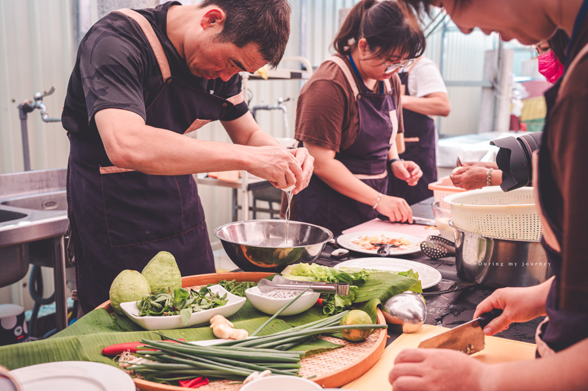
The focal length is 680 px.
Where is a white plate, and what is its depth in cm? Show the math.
Pixel: (178, 319)
Edges: (130, 319), (244, 302)
Span in pixels = √((244 − 130)² + (319 − 302)²) = 115 px
True span ≈ 22.2 cm
Depth = focal length × true span / span in pixels = 680 × 22.2 / 115 = 131.3 cm
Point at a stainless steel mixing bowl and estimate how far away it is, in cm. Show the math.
Pixel: (272, 243)
Edges: (223, 243), (332, 237)
Span in pixels = √((332 − 223)² + (243 − 237)²) = 109 px
True span ≈ 26.4 cm
Depth = focal length × true span / span in pixels = 680 × 26.4 / 109 = 164.7 cm
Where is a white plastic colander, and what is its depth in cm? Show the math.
Pixel: (496, 213)
Edges: (443, 200), (538, 219)
Span in pixels = √((538 − 443)² + (219 − 200)²) = 97 px
True span ≈ 21.9 cm
Depth = focal length × true span / span in pixels = 680 × 21.9 / 97 = 153.5 cm
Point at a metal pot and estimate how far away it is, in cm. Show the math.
Pixel: (500, 260)
Edges: (456, 252), (553, 271)
Span in pixels = √((553 − 456)² + (271 − 252)²) = 99 px
True span ≈ 21.9 cm
Depth = focal length × true span / span in pixels = 680 × 21.9 / 99 = 150.4 cm
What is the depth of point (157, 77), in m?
1.690
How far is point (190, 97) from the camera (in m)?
1.789
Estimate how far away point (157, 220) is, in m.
1.789
